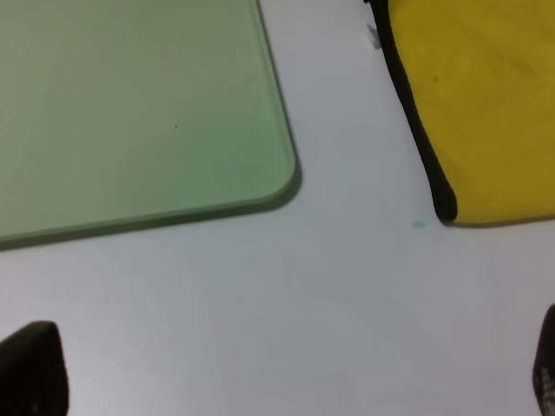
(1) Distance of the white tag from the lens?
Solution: 514 mm
